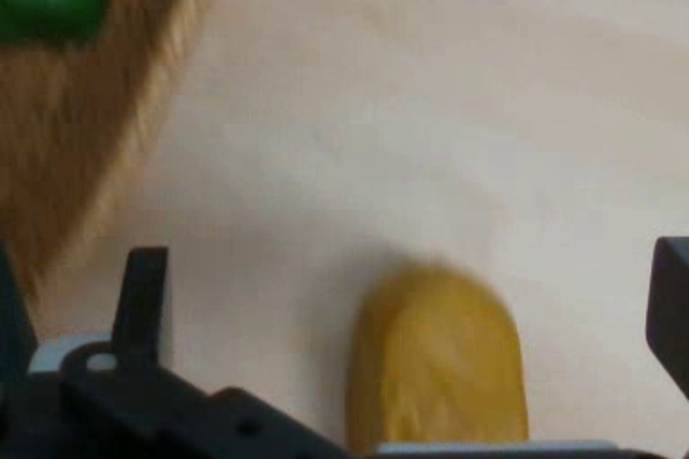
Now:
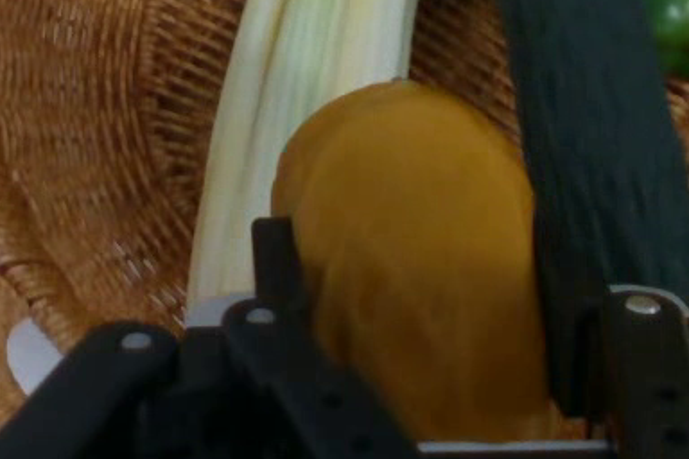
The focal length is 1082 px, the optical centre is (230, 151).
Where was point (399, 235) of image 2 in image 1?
out of view
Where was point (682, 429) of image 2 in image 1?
on the gripper
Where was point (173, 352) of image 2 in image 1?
on the gripper
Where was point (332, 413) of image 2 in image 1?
on the gripper
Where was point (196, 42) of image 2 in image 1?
out of view
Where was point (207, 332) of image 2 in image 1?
on the gripper
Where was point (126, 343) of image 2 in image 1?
on the gripper
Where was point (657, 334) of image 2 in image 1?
on the gripper
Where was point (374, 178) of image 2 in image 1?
out of view
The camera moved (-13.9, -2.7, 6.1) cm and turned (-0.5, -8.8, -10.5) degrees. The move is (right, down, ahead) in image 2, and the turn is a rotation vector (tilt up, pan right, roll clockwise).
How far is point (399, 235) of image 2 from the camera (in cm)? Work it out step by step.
In image 1: out of view, so can't triangulate
Estimated depth ≈ 17.3 cm
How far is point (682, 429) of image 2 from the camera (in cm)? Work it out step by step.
In image 1: it moves with the camera, so can't triangulate
Estimated depth ≈ 11.3 cm
